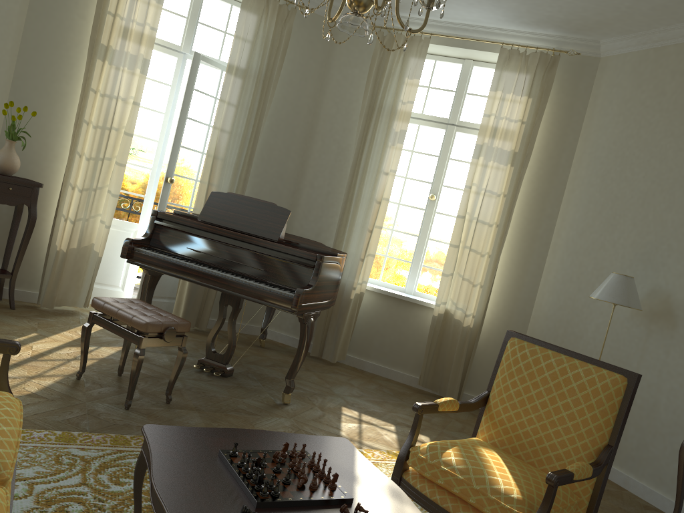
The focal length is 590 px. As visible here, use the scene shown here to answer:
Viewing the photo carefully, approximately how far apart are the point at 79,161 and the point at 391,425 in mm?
3563

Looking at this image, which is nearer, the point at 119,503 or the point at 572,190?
the point at 119,503

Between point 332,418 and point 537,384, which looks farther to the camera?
point 332,418

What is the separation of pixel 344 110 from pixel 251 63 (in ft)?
3.53

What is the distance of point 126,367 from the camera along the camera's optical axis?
14.3 ft

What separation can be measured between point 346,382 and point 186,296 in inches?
70.1

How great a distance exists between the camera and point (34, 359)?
4053 millimetres

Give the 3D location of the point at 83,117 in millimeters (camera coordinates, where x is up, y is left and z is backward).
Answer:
(1257, 2330, -5345)

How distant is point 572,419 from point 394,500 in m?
1.00

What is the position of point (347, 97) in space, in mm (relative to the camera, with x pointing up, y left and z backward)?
(1690, -60, -6284)

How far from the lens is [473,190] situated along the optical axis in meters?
5.73

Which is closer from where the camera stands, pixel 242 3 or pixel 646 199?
pixel 646 199

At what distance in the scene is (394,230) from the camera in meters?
6.40

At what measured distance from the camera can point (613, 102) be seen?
5270 mm

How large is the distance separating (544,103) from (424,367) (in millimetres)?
2713

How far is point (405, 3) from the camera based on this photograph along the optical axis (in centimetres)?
565

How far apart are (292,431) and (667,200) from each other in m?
3.35

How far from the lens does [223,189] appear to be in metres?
5.95

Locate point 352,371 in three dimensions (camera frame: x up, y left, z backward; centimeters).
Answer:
(-115, -10, -597)

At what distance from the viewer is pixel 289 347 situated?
634 cm

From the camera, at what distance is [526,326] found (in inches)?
222

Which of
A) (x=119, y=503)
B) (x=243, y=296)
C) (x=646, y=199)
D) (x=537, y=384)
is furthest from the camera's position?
(x=646, y=199)

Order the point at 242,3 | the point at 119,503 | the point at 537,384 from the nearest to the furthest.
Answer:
the point at 119,503 < the point at 537,384 < the point at 242,3
